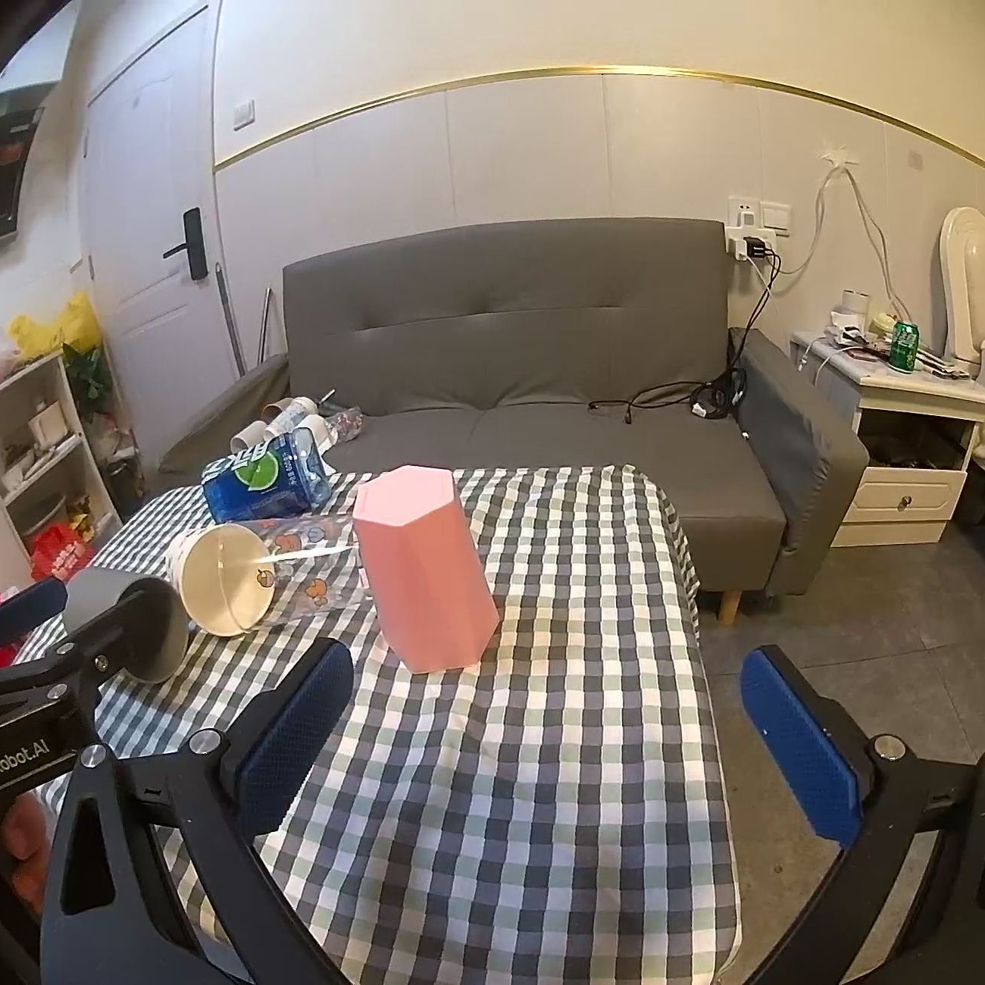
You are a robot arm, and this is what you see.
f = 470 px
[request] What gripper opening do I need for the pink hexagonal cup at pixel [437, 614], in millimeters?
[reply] Maybe 56 mm.
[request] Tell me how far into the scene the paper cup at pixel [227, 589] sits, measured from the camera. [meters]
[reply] That's 0.246 m.
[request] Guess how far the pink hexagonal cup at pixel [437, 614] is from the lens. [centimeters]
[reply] The pink hexagonal cup at pixel [437, 614] sits about 22.0 cm away.
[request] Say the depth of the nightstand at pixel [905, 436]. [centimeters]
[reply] That's 100.5 cm.
